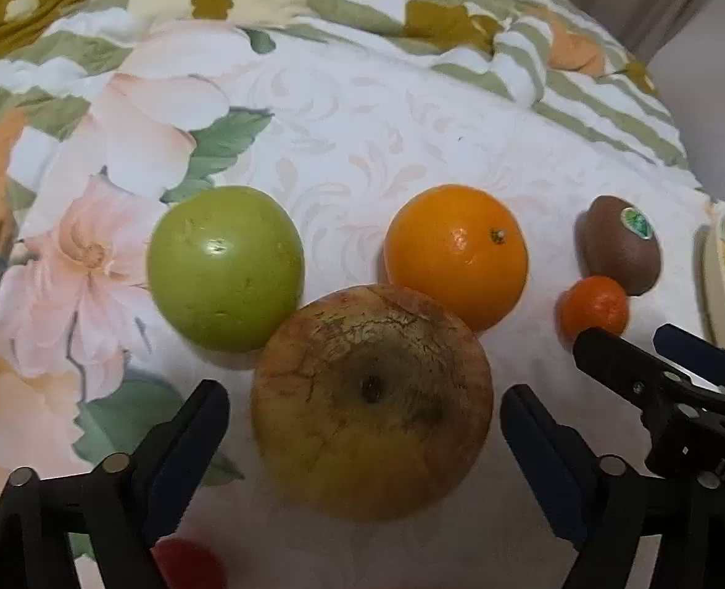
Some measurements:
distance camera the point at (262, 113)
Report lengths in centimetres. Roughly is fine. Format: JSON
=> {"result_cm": 17}
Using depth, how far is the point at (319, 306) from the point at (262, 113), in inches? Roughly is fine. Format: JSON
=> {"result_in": 5}
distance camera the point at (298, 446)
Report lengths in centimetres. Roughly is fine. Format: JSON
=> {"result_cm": 9}
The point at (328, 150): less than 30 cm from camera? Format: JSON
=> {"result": true}
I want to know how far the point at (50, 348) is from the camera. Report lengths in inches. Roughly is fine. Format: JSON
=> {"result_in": 5}
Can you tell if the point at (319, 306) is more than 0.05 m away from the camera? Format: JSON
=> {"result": true}
